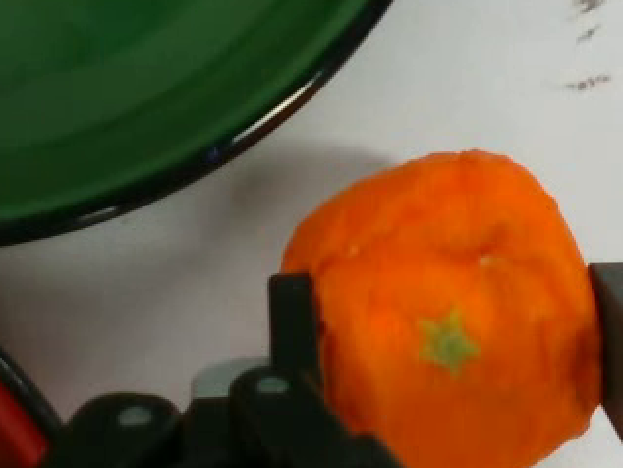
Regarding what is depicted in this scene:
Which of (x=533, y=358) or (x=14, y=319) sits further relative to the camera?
(x=14, y=319)

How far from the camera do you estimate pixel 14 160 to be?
0.840 feet

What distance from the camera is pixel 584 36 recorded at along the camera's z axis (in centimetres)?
28.1

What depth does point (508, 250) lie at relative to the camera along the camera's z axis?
0.626 feet

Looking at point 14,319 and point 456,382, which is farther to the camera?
point 14,319

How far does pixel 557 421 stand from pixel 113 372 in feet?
0.372

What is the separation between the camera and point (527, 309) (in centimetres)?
18.4

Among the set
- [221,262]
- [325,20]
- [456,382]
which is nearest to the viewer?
[456,382]

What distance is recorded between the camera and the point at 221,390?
15.9 centimetres

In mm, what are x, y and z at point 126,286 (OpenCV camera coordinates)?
(-42, 12, 267)

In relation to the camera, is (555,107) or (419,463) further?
(555,107)

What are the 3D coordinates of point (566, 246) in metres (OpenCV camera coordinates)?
(0.041, 0.002, 0.195)

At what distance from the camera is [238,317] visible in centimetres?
26.7

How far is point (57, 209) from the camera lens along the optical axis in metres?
0.235

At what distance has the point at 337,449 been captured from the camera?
0.125 meters

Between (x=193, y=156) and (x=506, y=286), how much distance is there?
7.7cm

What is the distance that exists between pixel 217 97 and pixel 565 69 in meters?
0.085

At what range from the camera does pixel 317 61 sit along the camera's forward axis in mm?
237

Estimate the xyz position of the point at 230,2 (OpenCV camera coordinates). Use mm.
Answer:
(-18, -53, 268)

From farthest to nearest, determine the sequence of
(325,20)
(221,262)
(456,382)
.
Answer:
(221,262), (325,20), (456,382)

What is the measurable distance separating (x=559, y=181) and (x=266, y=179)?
0.221ft

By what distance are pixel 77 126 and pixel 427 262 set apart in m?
0.105

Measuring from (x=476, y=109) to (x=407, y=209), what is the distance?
8.6 centimetres
